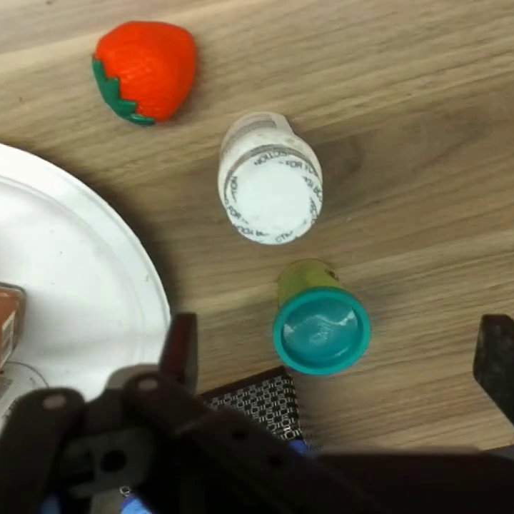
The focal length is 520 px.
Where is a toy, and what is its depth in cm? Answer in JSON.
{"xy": [153, 68], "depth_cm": 23.1}
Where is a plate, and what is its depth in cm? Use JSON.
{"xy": [70, 260], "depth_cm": 30.9}
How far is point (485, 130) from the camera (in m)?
0.284
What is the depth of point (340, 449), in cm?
37.6
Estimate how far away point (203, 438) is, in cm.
9.0
